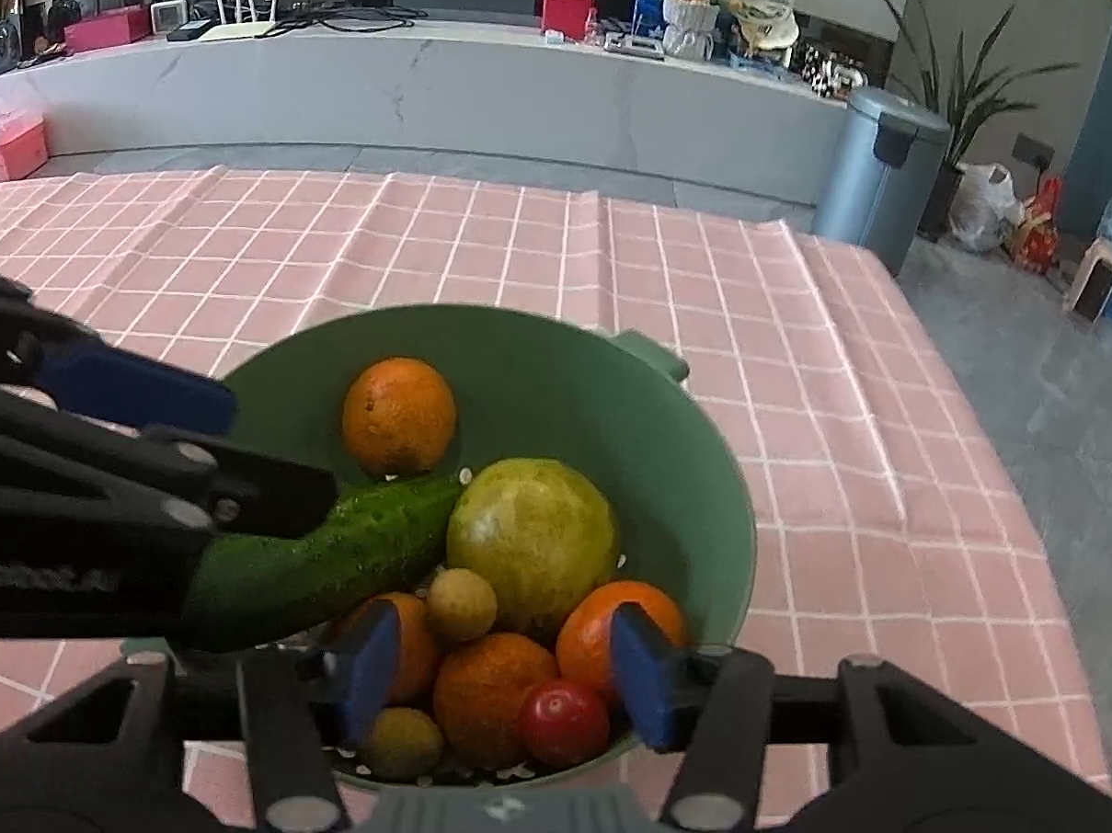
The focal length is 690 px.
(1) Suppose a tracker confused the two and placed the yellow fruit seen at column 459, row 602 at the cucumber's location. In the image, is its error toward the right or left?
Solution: left
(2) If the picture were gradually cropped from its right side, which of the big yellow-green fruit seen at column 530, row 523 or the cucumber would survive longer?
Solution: the cucumber
